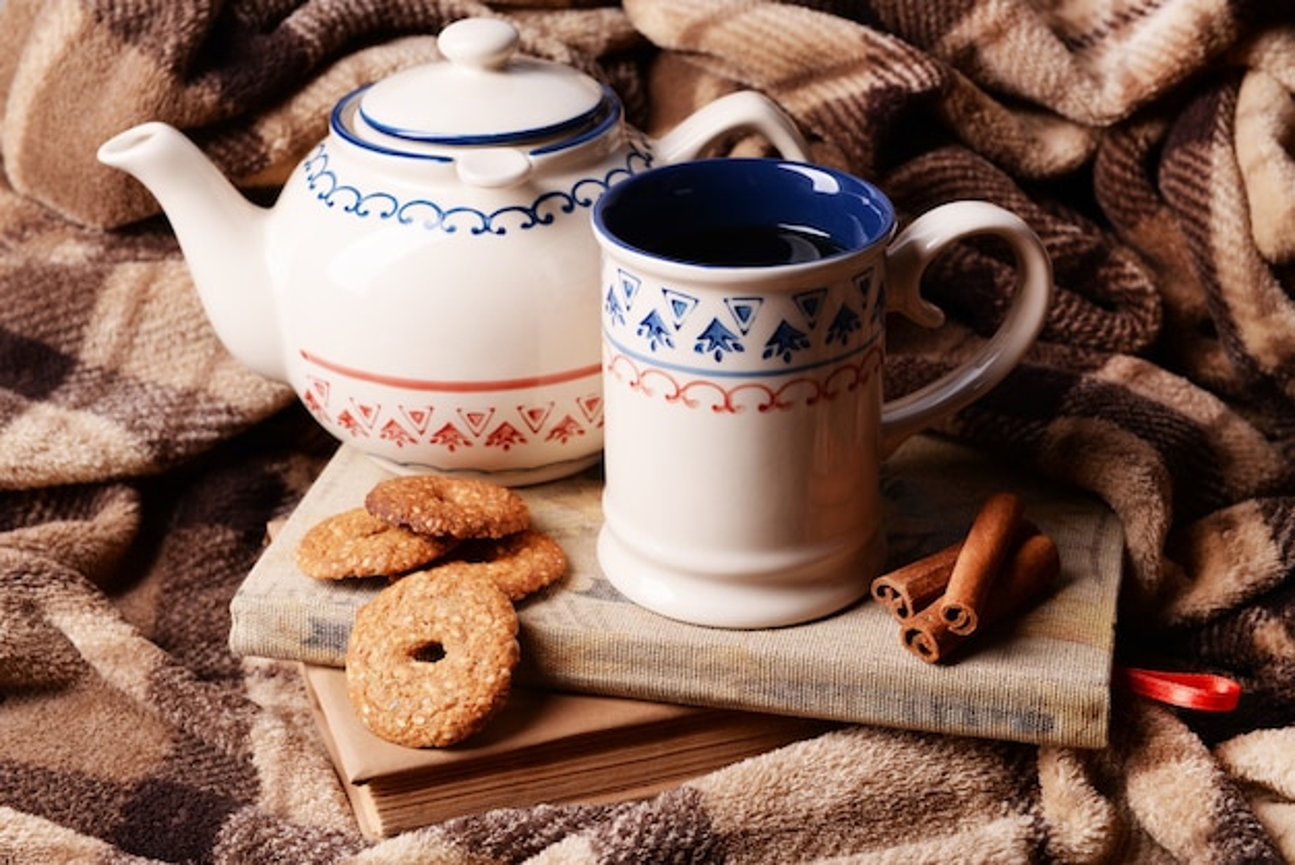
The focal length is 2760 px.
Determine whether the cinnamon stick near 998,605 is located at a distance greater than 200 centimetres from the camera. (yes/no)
No
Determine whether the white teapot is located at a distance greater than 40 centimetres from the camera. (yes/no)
Yes
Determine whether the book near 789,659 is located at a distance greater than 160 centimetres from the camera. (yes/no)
No
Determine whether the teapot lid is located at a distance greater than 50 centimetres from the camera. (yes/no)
Yes
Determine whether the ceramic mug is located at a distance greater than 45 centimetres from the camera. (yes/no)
Yes
